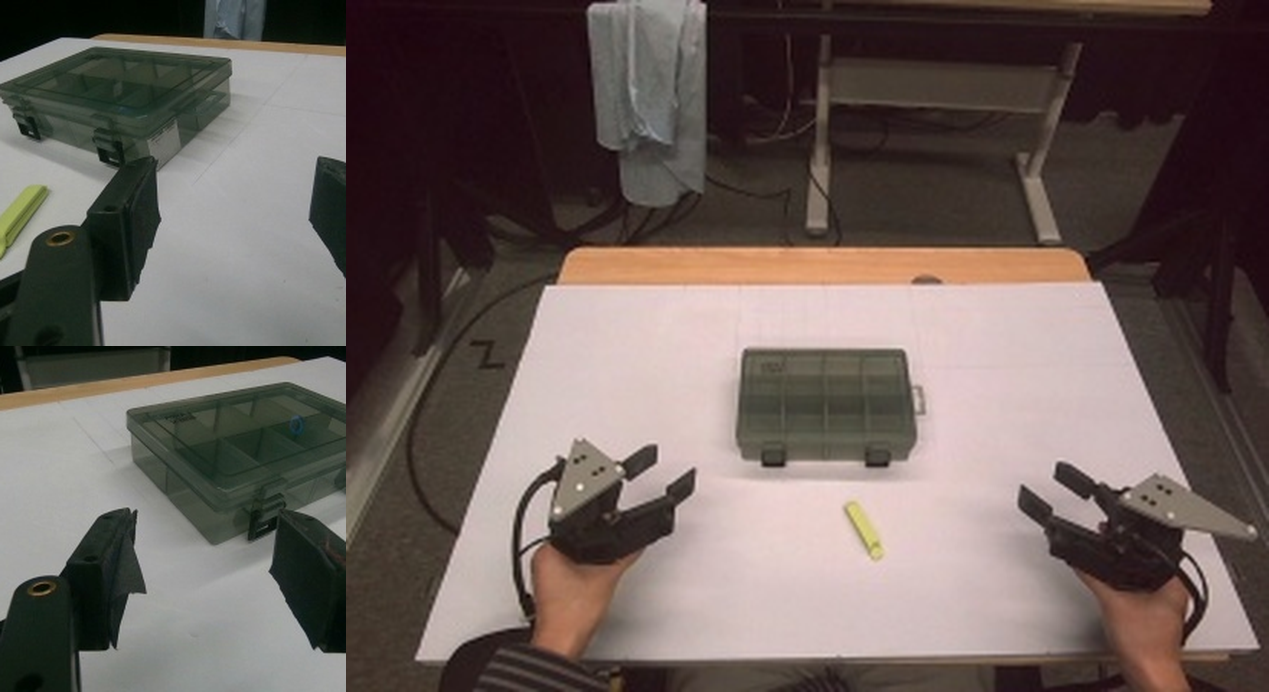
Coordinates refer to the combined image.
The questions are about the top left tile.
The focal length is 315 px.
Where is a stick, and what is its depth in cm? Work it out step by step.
Location: (15, 222)
Opposite edges: (1, 213), (21, 228)
Size in the image = sqrt((21 - 1)^2 + (228 - 213)^2) = 25 px
Actual size ≈ 1.7 cm
Distance = focal length * actual size / size in the image = 315 * 1.7 / 25 = 21.4 cm
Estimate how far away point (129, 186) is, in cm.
8.4
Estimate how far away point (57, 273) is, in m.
0.059
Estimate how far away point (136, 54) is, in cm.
35.1
